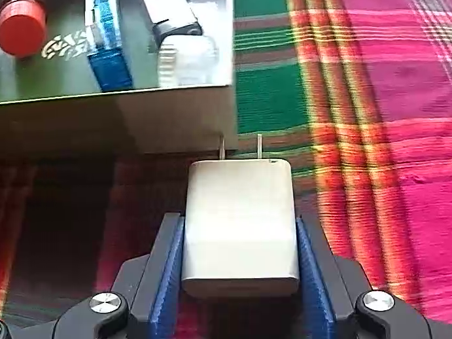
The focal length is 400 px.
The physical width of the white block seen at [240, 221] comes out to 3.1 centimetres.
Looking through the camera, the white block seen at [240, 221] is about 11.1 centimetres away.
